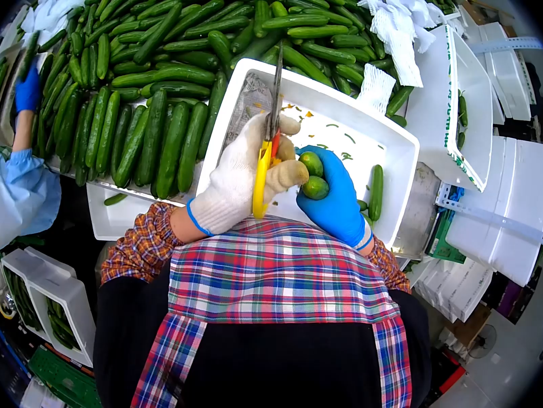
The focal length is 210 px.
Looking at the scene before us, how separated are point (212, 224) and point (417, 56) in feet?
2.265

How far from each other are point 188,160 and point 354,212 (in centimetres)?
30.0

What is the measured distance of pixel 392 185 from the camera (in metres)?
0.437

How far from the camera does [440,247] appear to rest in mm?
583

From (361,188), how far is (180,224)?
424 mm

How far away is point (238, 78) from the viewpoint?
11.30 inches

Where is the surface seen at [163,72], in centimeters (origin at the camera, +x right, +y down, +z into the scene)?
(-20.7, -25.4, 30.4)

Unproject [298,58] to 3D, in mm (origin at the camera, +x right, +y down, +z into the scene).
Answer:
(55, -281, 331)

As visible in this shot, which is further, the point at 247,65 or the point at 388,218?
the point at 388,218

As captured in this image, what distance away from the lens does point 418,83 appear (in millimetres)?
375

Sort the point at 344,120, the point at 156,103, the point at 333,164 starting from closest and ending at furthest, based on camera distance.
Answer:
1. the point at 333,164
2. the point at 156,103
3. the point at 344,120

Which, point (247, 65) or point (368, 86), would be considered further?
point (368, 86)

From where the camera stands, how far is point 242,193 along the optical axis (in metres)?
0.209

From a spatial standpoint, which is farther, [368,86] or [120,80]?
[368,86]

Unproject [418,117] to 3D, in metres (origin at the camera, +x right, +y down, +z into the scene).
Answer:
(0.419, -0.245, 0.445)

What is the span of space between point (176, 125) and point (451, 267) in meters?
1.607

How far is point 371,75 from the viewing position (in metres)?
0.385

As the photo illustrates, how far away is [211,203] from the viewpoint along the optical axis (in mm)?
219

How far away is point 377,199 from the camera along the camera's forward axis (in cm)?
44.9

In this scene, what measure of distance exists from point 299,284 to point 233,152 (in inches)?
5.87

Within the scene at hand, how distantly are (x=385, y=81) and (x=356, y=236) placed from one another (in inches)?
15.34

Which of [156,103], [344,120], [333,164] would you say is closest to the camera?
[333,164]

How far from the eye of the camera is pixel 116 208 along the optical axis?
2.281ft
